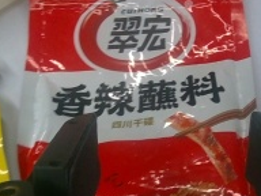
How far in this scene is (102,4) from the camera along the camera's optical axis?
22.5 centimetres

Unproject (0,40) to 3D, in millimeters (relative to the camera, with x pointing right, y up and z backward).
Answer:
(-104, 46, -247)

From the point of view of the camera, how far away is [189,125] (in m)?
0.172

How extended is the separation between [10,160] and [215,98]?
0.138m

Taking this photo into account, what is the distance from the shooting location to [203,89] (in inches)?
7.33

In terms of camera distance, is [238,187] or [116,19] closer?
[238,187]

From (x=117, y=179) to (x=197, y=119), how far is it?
0.191ft

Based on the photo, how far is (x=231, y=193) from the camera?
147mm

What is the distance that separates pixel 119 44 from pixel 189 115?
7.7 centimetres

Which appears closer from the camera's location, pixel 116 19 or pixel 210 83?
pixel 210 83

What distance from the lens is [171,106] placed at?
0.602ft

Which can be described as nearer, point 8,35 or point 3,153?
point 3,153

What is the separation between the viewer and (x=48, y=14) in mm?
227

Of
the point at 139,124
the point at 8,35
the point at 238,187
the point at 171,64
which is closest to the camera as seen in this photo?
the point at 238,187

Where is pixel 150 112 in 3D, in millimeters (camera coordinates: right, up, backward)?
(13, -9, -185)

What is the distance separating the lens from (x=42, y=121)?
199mm

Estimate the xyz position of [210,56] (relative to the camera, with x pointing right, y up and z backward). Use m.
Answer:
(0.055, 0.028, -0.202)

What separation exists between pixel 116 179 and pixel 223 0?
0.152m

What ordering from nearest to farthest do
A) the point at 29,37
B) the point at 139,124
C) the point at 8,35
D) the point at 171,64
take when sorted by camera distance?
the point at 139,124
the point at 171,64
the point at 29,37
the point at 8,35

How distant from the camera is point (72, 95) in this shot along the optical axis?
0.669 feet

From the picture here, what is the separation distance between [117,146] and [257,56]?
0.382 ft

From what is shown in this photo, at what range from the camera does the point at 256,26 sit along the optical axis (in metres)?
0.216

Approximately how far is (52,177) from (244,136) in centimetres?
12.8
